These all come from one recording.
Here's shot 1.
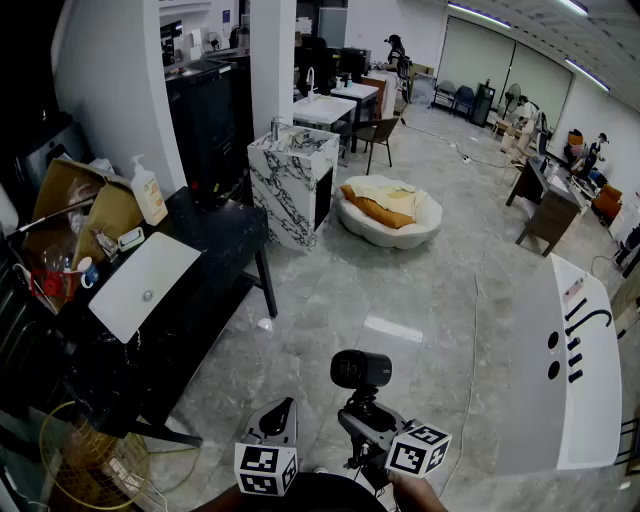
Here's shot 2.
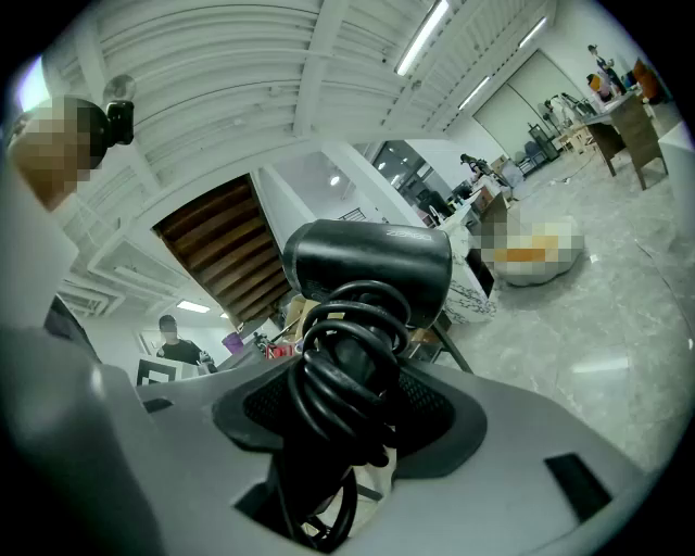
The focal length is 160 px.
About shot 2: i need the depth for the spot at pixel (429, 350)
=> It's about 97 centimeters away.
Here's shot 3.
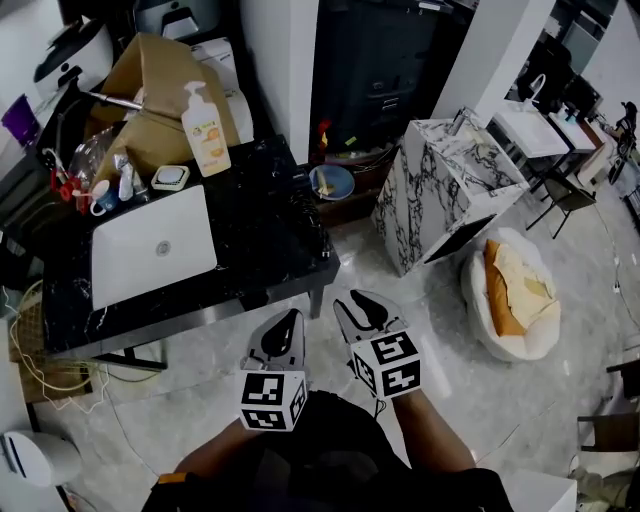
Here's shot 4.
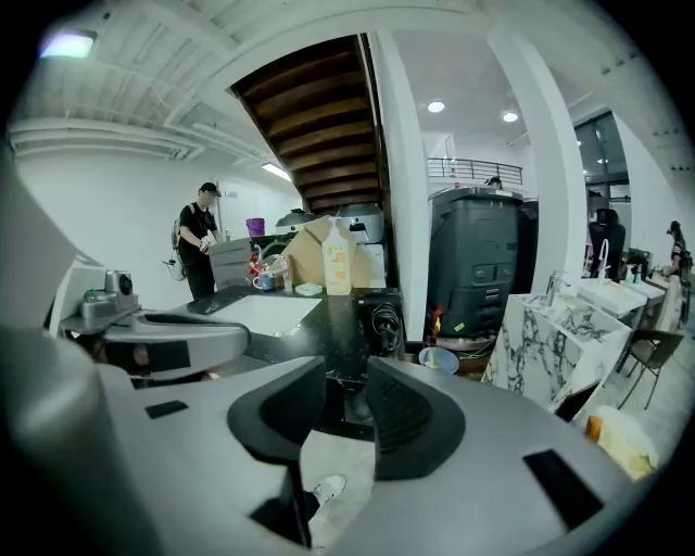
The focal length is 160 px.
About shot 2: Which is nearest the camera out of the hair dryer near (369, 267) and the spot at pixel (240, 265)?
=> The hair dryer near (369, 267) is nearer the lens.
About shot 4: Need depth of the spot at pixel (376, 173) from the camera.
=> I'd say 202 centimeters.
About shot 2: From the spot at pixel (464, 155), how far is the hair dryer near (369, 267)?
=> About 500 centimeters apart.
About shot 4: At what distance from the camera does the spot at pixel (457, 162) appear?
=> It's about 433 centimeters away.
